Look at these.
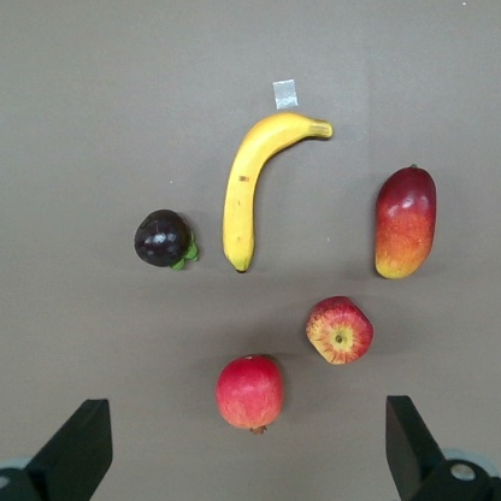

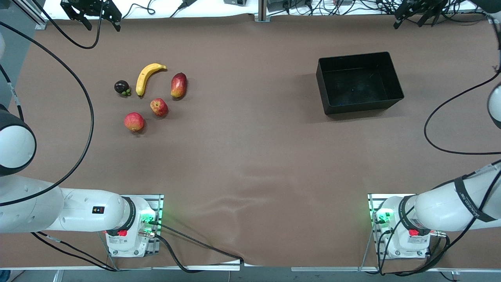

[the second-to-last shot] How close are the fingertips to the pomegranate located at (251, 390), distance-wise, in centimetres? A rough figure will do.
35
